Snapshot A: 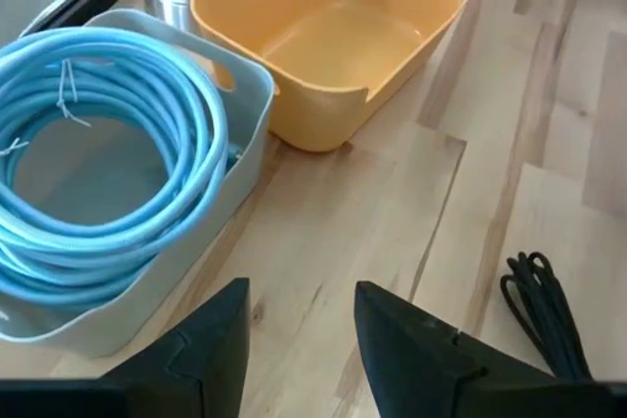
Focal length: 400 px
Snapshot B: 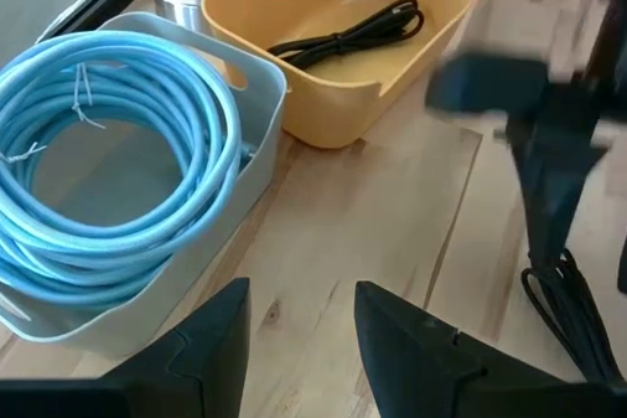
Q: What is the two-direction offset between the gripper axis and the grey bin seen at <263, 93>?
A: Left 1.3 centimeters, up 4.8 centimeters
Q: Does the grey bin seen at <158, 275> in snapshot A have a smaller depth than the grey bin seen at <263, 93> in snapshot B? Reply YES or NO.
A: YES
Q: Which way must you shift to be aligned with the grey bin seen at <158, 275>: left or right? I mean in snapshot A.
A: Left
